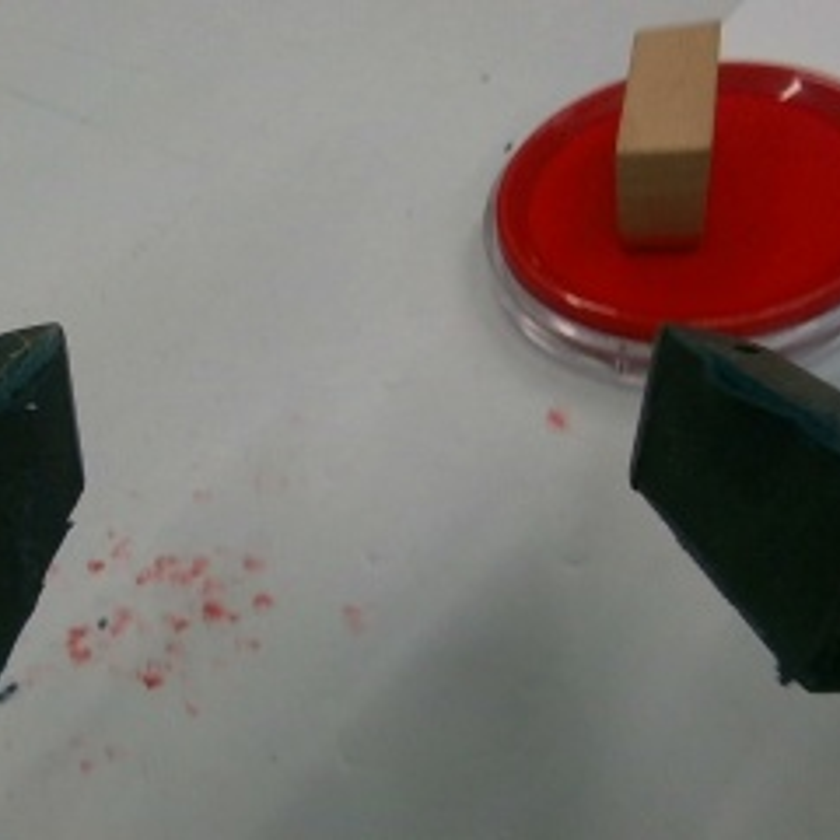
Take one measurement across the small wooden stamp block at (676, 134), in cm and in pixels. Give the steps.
Real span ≈ 1.4 cm
Endpoints: (621, 131), (712, 136)
Span in pixels = √((712 − 621)² + (136 − 131)²) = 91 px
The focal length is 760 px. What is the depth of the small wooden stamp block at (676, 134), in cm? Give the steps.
Depth = focal length × real span ÷ span in pixels = 760 × 1.4 ÷ 91 = 11.7 cm
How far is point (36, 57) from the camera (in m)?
0.317
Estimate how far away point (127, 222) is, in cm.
23.0
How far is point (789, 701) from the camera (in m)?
0.110
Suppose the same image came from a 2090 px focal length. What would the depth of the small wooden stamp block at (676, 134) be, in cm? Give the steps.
Depth = focal length × real span ÷ span in pixels = 2090 × 1.4 ÷ 91 = 32.2 cm
